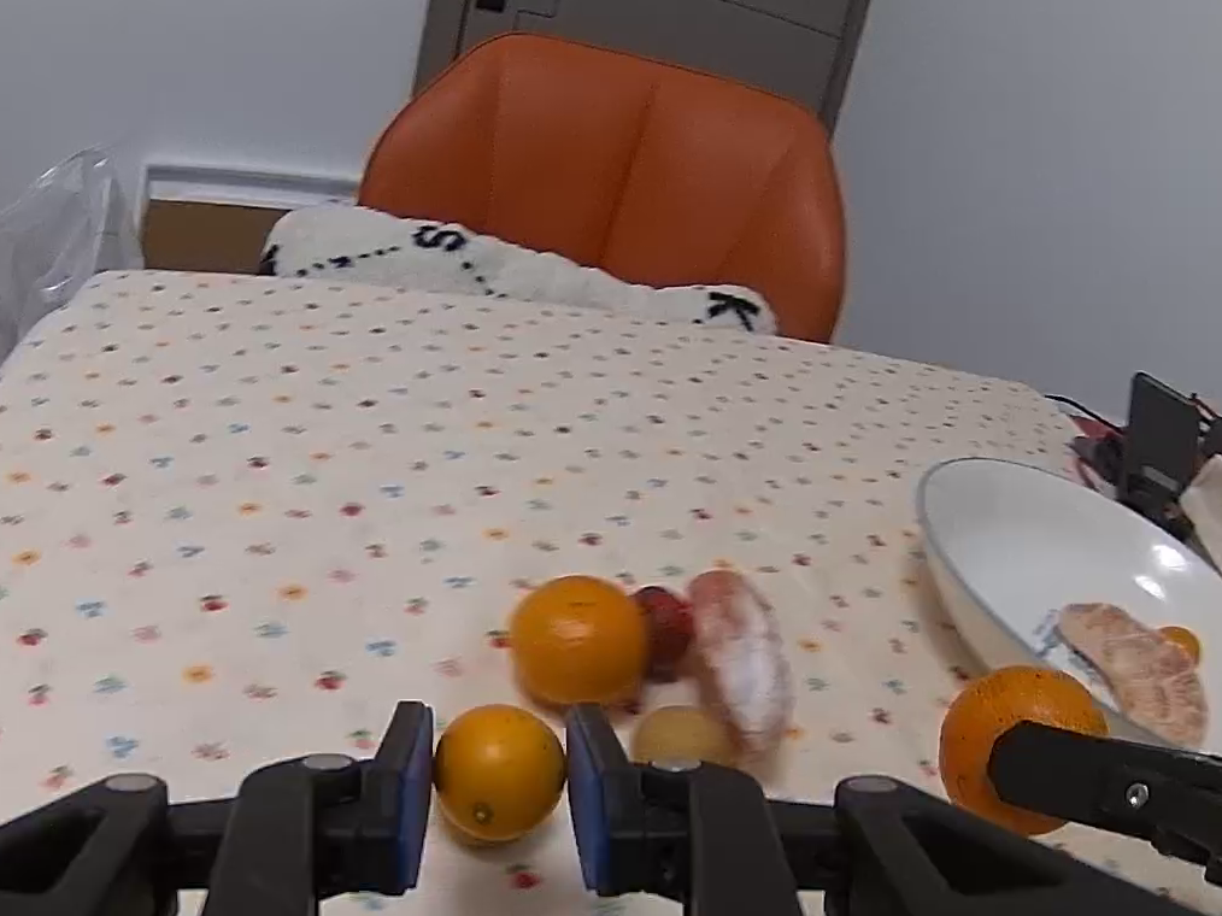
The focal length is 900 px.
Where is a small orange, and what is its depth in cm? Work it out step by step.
Position in the image: (576, 633)
Opposite edges: (510, 643), (648, 637)
Apparent span = sqrt((648 - 510)^2 + (643 - 637)^2) = 138 px
Real span: about 3.9 cm
Distance from the camera = focal length * real span / apparent span = 900 * 3.9 / 138 = 25.4 cm
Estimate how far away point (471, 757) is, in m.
0.140
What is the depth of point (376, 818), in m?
0.103
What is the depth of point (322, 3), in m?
1.457
